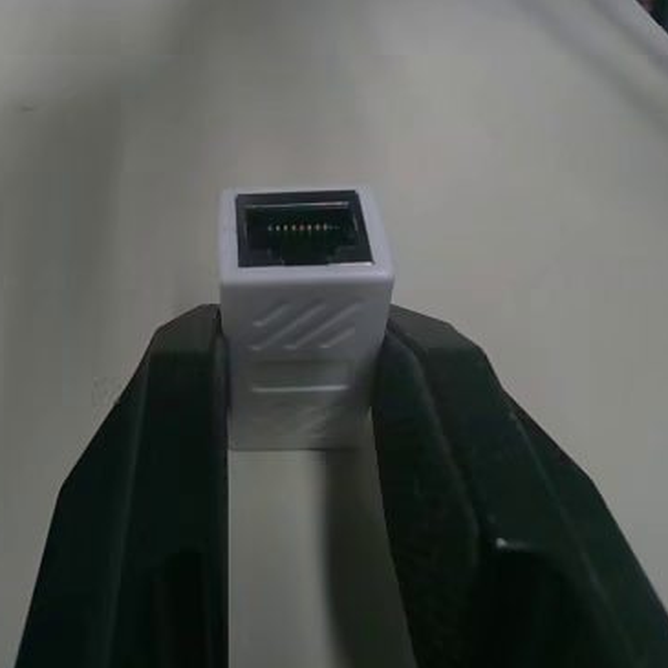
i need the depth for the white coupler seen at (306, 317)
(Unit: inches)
3.3 in
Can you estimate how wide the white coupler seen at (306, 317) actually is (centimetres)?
1.9 cm
